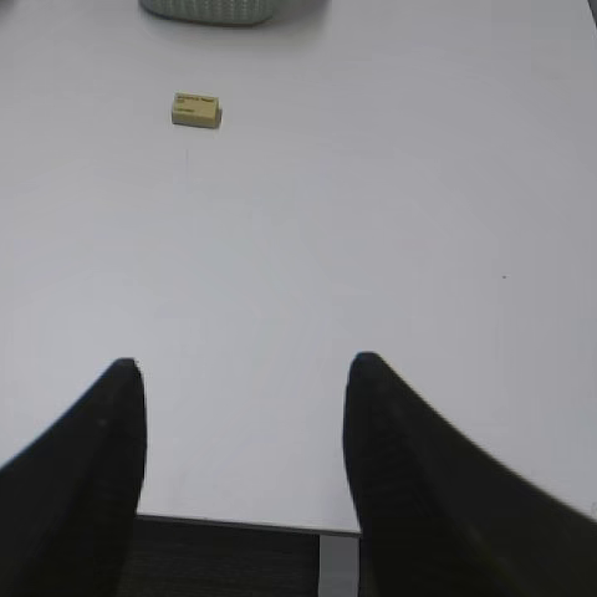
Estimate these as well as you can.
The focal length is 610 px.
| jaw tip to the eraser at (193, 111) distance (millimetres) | 347 |
